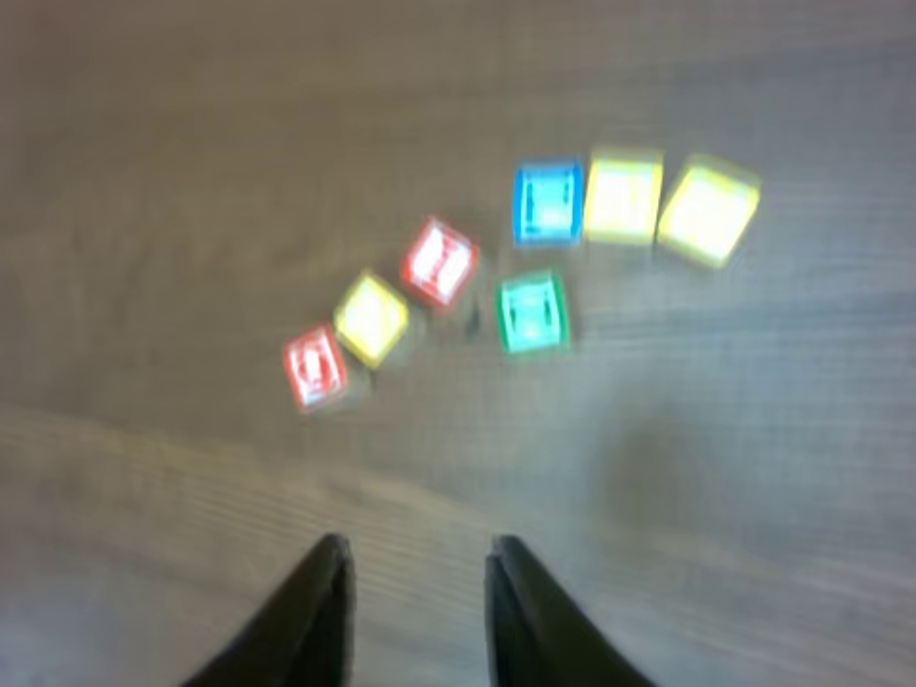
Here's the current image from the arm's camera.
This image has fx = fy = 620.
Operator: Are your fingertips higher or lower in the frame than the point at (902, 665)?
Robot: higher
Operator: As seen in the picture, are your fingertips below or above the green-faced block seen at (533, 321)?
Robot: below
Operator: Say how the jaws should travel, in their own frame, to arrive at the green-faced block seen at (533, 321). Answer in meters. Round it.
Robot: right by 0.05 m; down by 0.03 m; forward by 0.18 m
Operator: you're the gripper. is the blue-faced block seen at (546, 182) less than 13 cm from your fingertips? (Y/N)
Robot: N
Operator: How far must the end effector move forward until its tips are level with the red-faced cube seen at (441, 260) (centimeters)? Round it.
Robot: 20 cm
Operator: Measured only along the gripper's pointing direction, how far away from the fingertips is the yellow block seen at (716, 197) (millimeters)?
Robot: 176 mm
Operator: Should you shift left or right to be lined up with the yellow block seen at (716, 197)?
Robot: right
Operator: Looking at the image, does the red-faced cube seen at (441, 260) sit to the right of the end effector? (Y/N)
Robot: Y
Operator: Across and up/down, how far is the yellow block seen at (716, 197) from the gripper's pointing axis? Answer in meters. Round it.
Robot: right by 0.12 m; up by 0.02 m
